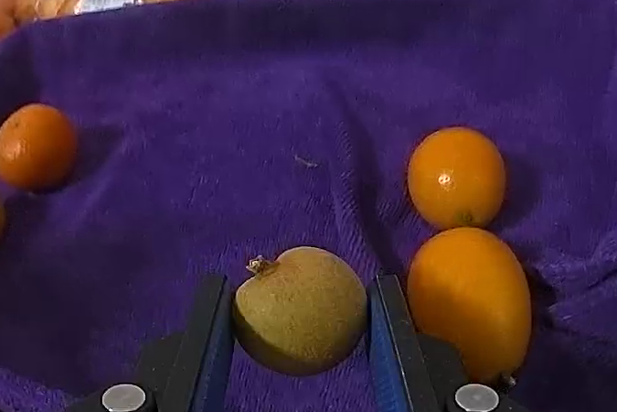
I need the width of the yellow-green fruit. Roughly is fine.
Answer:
~3 cm
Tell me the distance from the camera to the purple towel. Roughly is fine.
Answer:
~24 cm
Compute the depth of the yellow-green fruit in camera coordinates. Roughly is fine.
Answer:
~11 cm
